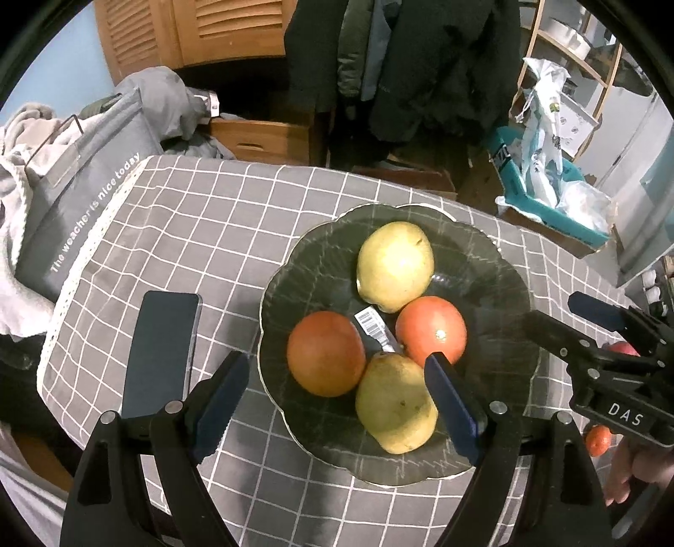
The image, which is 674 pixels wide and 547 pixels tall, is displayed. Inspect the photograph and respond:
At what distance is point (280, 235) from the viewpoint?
0.891 feet

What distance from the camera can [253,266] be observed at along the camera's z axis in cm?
25.9

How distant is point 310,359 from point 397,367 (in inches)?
2.42

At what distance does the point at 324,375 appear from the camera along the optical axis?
0.548ft

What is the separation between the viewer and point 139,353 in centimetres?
19.6

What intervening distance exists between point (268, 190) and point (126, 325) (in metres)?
0.226

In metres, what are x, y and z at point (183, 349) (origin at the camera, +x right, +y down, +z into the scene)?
(-0.142, 0.062, 0.206)

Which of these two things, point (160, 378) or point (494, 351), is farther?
point (494, 351)

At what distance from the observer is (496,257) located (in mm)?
217

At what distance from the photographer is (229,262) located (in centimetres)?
25.9

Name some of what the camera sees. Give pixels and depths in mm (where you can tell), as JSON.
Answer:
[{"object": "grey checked tablecloth", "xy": [202, 235], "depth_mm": 266}, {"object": "grey bag", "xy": [91, 189]}, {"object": "dark phone", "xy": [162, 354], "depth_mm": 201}, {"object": "white barcode label", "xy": [373, 324], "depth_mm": 236}, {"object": "dark scalloped glass plate", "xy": [512, 269]}]

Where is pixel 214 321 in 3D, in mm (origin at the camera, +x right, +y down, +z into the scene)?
(-119, 37, 233)

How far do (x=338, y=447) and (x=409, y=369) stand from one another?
0.086 m

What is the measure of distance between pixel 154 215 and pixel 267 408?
0.270 meters

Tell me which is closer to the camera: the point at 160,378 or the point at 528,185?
the point at 160,378

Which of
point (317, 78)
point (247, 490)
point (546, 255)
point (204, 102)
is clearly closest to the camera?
point (247, 490)

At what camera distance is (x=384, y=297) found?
8.15 inches

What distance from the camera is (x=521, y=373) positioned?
174 mm
